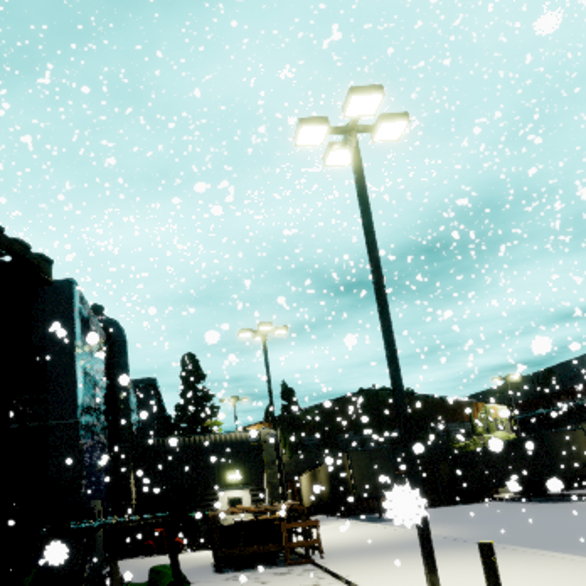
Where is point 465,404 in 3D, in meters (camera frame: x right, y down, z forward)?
(14.97, 10.41, 50.11)

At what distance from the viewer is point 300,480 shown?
44620mm

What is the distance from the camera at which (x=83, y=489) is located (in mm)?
16280

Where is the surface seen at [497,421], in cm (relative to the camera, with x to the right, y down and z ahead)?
(1771, 1186, 5006)

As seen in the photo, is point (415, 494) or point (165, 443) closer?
point (415, 494)

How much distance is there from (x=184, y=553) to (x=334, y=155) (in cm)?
1757

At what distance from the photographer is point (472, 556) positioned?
14.2m

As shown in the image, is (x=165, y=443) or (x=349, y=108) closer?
(x=349, y=108)

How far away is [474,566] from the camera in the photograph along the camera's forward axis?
1271 centimetres

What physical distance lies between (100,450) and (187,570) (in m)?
7.16

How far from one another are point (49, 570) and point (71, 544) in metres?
1.04

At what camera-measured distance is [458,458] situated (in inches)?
1724

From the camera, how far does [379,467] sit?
31.4 m

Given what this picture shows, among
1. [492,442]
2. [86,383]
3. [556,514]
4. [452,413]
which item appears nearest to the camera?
[492,442]

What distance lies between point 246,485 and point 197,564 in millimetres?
6959

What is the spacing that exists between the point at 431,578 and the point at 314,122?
938 cm

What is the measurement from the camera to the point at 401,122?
41.8ft

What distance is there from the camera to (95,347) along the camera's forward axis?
2278 centimetres

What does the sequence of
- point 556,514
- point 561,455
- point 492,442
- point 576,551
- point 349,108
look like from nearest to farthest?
point 492,442 < point 349,108 < point 576,551 < point 556,514 < point 561,455

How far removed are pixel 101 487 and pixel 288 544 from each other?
9459mm

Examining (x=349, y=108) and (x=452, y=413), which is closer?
(x=349, y=108)

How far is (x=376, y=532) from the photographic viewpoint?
22074 mm

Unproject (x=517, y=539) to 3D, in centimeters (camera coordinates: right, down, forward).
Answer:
(746, 850, 1871)
